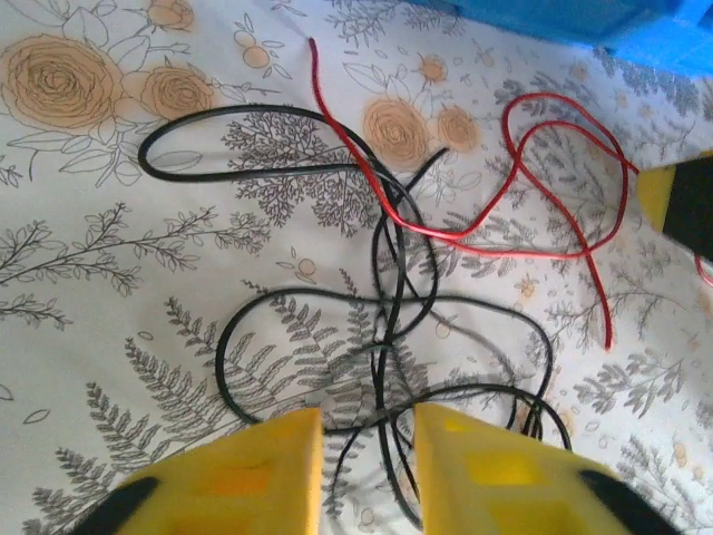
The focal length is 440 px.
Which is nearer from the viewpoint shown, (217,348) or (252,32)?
(217,348)

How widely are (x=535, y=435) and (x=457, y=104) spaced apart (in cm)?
18.4

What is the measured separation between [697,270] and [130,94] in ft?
1.255

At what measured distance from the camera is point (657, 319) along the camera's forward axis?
28.7 cm

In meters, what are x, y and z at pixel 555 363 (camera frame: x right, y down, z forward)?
(0.107, 0.053, 0.237)

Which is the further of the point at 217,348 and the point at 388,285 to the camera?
the point at 388,285

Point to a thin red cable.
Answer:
[445,235]

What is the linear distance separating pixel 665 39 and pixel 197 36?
308mm

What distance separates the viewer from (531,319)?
0.772 feet

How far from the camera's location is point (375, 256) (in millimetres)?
203

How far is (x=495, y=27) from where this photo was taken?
0.934ft

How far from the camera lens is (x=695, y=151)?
364mm

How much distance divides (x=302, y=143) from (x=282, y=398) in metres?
0.114

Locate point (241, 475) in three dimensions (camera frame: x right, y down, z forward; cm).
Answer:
(-2.0, 3.6, 7.4)

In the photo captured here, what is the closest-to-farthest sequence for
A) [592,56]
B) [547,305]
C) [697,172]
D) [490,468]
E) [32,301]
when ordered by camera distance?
[490,468] < [32,301] < [697,172] < [547,305] < [592,56]

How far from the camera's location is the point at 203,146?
180mm

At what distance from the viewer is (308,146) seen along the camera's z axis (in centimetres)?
20.2

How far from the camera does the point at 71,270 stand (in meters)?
0.150
